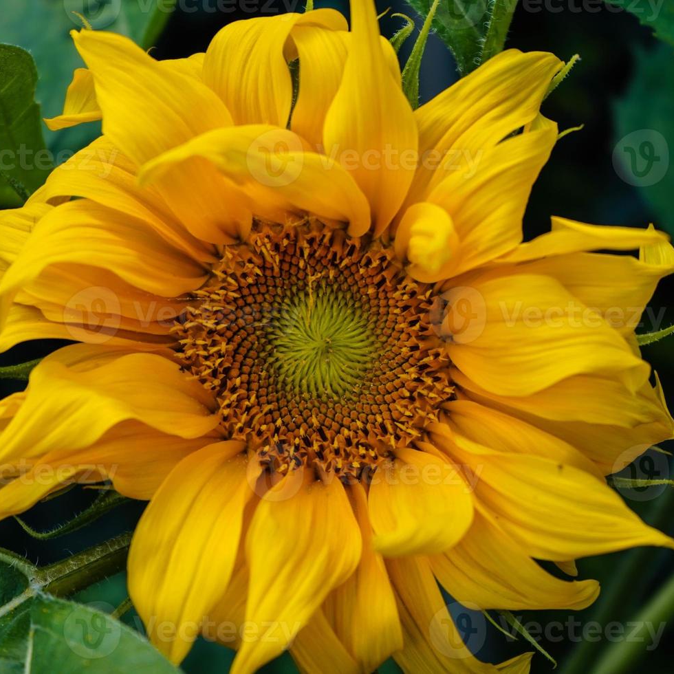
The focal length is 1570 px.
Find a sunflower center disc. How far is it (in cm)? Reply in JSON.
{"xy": [318, 348], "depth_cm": 31.0}
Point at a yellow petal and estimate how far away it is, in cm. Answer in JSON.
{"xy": [96, 405], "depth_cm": 27.2}
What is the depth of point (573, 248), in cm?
26.9
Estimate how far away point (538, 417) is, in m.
0.285
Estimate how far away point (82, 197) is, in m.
0.289
